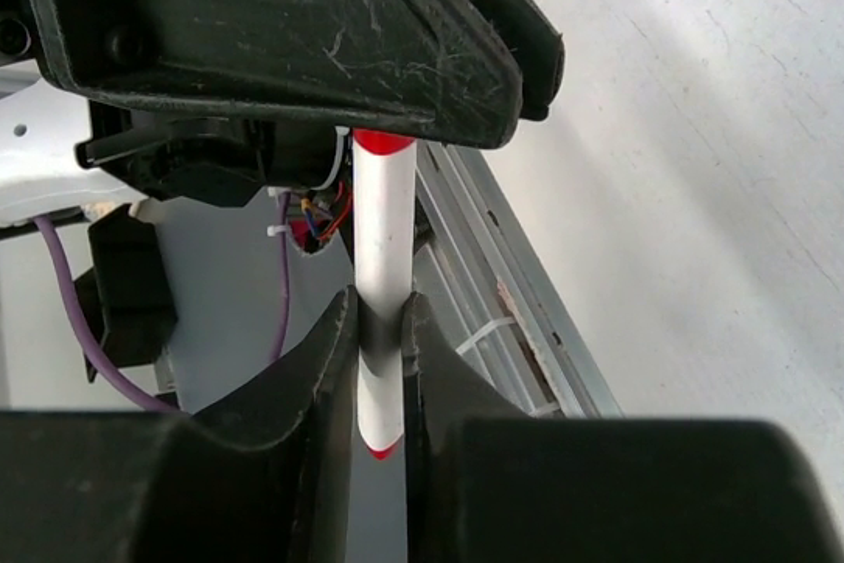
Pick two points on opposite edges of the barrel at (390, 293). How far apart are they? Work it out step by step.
True size ≈ 1.2 cm
Edge pixels: (358, 293), (409, 293)
Apparent size = 409 - 358 = 51 px
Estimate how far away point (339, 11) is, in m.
0.10
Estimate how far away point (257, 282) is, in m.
0.53
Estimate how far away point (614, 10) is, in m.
0.24
